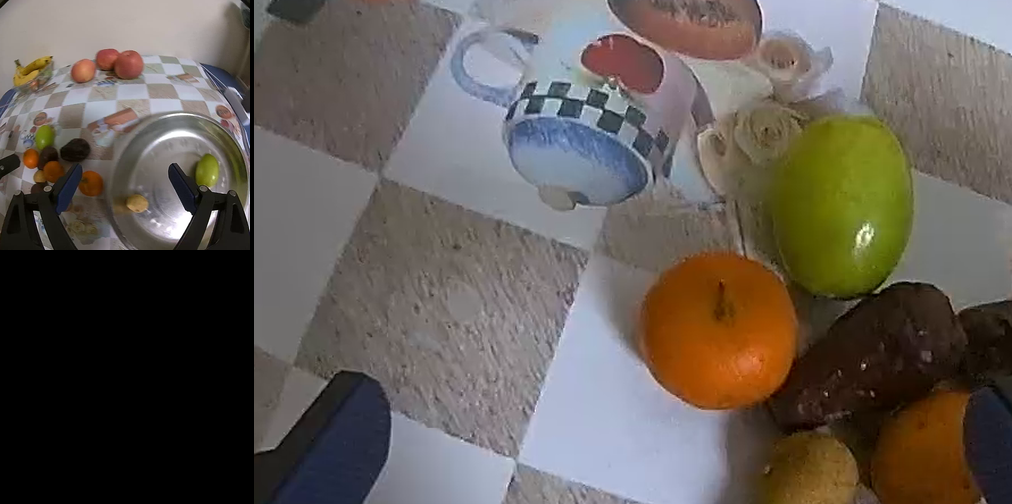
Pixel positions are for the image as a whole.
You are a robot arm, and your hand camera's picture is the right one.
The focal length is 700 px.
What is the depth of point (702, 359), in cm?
15.7
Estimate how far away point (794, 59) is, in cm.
23.1
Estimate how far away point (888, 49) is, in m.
0.24
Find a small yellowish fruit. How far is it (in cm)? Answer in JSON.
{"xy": [807, 479], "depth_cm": 15.3}
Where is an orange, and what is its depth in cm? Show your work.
Position in the image: (717, 330)
Edge pixels: (638, 330), (798, 330)
Size in the image = 798 - 638 = 160 px
True size ~ 3.8 cm
Depth = focal length * true size / size in the image = 700 * 3.8 / 160 = 16.6 cm
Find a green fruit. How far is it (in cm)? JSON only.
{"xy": [838, 204], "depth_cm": 17.5}
